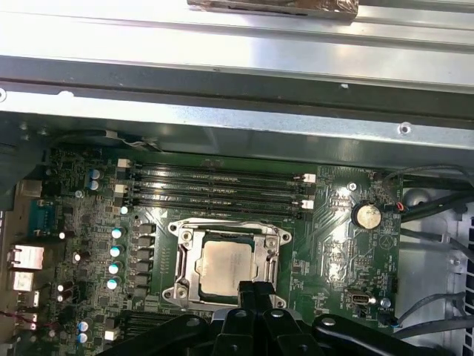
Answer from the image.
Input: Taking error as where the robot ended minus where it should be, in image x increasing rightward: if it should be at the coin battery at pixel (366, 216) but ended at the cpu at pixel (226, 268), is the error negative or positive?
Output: negative
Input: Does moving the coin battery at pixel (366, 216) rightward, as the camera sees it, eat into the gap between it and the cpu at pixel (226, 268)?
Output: no
